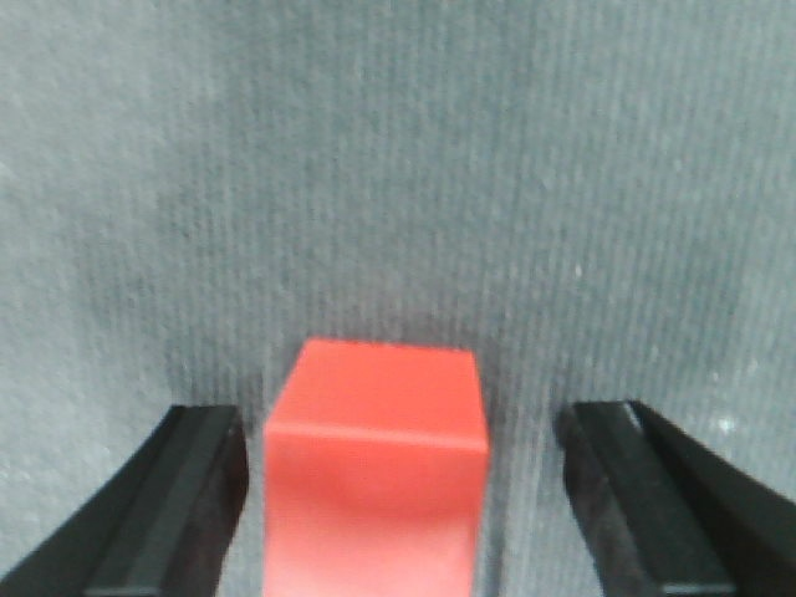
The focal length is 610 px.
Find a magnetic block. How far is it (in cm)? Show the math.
Position in the image: (377, 444)
Opposite edges: (265, 468), (486, 468)
Size in the image = 486 − 265 = 221 px
True size ≈ 3.3 cm
Depth = focal length × true size / size in the image = 610 × 3.3 / 221 = 9.1 cm
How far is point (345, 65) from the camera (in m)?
0.098
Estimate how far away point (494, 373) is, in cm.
11.4
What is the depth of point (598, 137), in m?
0.100
